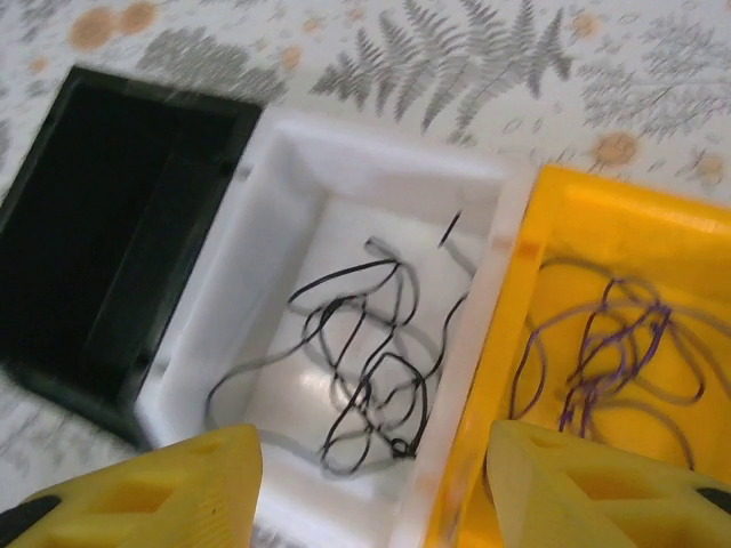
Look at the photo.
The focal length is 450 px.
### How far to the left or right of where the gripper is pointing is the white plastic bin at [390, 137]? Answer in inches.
right: 0.3 inches

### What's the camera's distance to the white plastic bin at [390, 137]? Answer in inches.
7.3 inches

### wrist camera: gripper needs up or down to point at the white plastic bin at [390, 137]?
up

